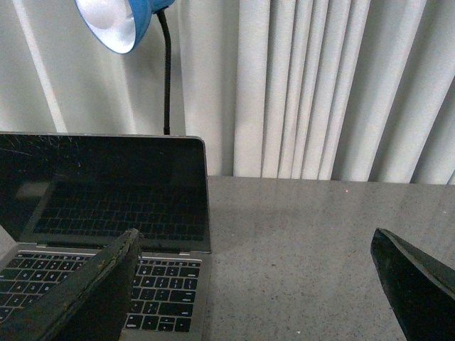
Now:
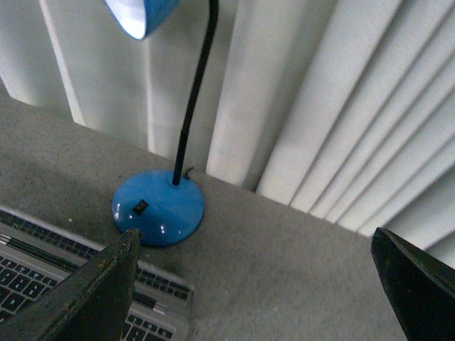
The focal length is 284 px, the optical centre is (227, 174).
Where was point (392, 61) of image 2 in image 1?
[280, 38]
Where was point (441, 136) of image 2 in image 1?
[330, 76]
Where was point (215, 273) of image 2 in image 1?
[220, 226]
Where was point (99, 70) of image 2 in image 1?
[88, 117]
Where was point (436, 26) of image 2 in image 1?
[293, 11]
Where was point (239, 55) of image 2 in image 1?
[189, 66]
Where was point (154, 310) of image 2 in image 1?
[180, 254]
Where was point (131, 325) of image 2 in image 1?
[166, 266]
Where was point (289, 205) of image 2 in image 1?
[261, 176]
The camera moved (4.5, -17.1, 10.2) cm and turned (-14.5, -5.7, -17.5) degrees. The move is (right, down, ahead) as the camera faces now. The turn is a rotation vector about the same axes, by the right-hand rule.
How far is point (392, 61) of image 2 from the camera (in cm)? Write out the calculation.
Match in image 1: (280, 38)
Lens distortion: small
With the camera's turn undone = (280, 38) rotated by (14.5, 5.7, 17.5) degrees = (381, -37)
Disparity in y = -37 − 61 = -98 px
Pixels from centre = -37 − 174 = -211 px
Depth = (focal length × move down − pixels from centre × move ahead) / disparity = (284 × (-17.1) − (-211) × 10.2) / (-98) = (-4856.4 − (-2152.2)) / (-98) = -2704.2 / (-98) = 27.6 cm
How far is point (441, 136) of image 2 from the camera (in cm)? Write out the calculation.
Match in image 1: (330, 76)
Lens distortion: small
With the camera's turn undone = (330, 76) rotated by (14.5, 5.7, 17.5) degrees = (419, 28)
Disparity in y = 28 − 136 = -108 px
Pixels from centre = 28 − 174 = -146 px
Depth = (focal length × move down − pixels from centre × move ahead) / disparity = (284 × (-17.1) − (-146) × 10.2) / (-108) = (-4856.4 − (-1489.2)) / (-108) = -3367.2 / (-108) = 31.2 cm
